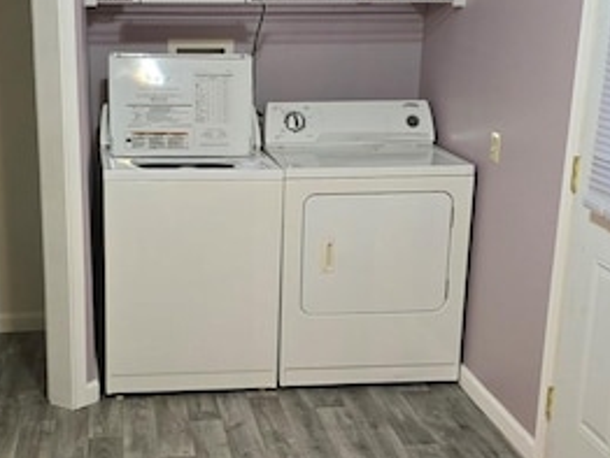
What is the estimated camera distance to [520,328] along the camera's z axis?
3.42 meters

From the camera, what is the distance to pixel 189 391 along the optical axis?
3.76 metres

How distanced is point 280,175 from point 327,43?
1.00 meters

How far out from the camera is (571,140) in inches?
119

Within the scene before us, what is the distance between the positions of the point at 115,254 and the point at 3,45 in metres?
1.24

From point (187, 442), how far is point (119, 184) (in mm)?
977

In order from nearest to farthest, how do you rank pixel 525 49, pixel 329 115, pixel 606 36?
pixel 606 36 < pixel 525 49 < pixel 329 115

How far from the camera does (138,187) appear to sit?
138 inches

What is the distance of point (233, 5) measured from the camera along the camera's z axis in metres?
4.23

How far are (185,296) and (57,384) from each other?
608 mm

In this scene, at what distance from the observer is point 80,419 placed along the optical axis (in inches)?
138

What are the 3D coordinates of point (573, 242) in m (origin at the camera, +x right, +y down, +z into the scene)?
(0.82, 0.05, 3.04)

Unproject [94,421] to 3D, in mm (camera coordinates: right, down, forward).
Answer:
(-793, 727, 3490)

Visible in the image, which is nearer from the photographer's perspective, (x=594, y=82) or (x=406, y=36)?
(x=594, y=82)

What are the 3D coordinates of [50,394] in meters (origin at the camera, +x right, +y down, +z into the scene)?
(-1.00, 0.65, 3.63)

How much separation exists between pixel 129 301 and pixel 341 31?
1621mm

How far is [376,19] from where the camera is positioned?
438 cm

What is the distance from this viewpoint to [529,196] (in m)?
3.34

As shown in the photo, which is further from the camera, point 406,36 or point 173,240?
point 406,36

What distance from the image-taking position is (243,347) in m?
3.75

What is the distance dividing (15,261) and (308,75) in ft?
5.28

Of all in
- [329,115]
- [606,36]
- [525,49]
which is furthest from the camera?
[329,115]

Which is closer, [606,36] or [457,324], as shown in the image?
[606,36]
